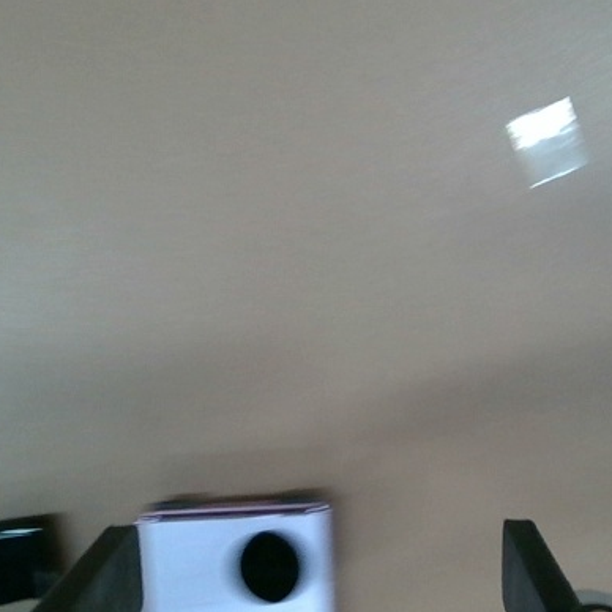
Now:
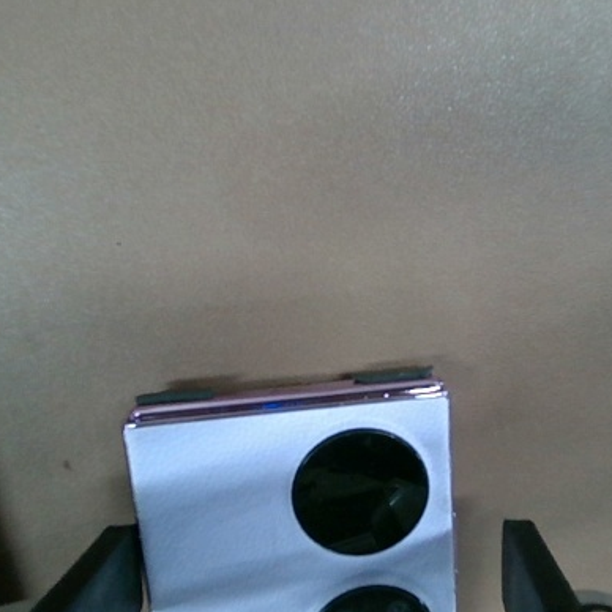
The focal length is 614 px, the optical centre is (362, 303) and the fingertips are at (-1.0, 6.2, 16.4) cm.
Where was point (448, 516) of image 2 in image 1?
[321, 584]
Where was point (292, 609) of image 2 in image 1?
out of view
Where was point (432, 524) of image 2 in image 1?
[311, 589]
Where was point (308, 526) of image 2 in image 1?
[240, 584]
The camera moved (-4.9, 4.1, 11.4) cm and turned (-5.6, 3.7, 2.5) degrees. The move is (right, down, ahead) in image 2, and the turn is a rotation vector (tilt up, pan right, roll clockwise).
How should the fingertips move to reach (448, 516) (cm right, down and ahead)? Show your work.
Match in image 1: (321, 584)
Lens distortion: small
Without the rotation = (321, 584) rotated by (5.6, -3.7, -2.5) degrees = (294, 518)
Disparity in x = 294 − 448 = -154 px
Pixels from centre = 294 − 362 = -68 px
Depth = (focal length × move right − pixels from centre × move ahead) ÷ disparity = (614 × (-4.9) − (-68) × 11.4) ÷ (-154) = (-3008.6 − (-775.2)) ÷ (-154) = -2233.4 ÷ (-154) = 14.5 cm
Right of the camera = (x − centre x) × depth ÷ focal length = (448 − 362) × 14.5 ÷ 614 = 2.0 cm
Down from the camera = (y − centre y) × depth ÷ focal length = (516 − 303) × 14.5 ÷ 614 = 5.0 cm
From the fingertips = (right, down, depth) − fingertips = (2.0, 5.0, 14.5) − (-1.0, 6.2, 16.4) = (3.0, -1.2, -1.9) cm
Between the fingers? maybe
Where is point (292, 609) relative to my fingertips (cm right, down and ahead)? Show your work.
Match in image 1: out of view, so can't triangulate
Depth by eye ≈ 14.5 cm
Right of the camera = (x − centre x) × depth ÷ focal length = (292 − 362) × 14.5 ÷ 614 = -1.7 cm
Down from the camera = (y − centre y) × depth ÷ focal length = (609 − 303) × 14.5 ÷ 614 = 7.2 cm
From the fingertips = (right, down, depth) − fingertips = (-1.7, 7.2, 14.5) − (-1.0, 6.2, 16.4) = (-0.7, 1.0, -1.9) cm
Between the fingers? yes
